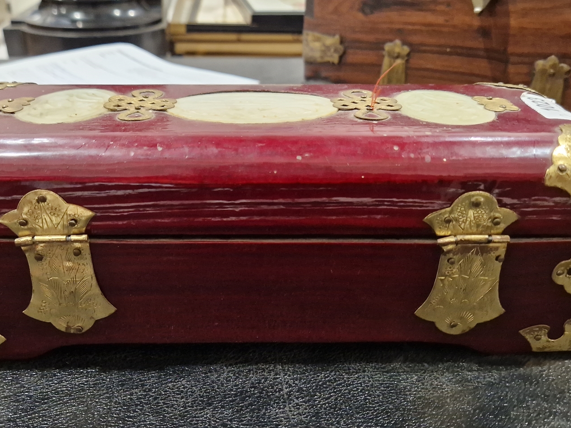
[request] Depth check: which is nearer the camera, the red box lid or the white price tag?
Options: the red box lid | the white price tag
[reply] the red box lid
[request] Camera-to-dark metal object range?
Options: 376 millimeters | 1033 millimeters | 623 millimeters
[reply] 623 millimeters
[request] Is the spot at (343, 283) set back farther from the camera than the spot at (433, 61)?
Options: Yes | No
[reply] No
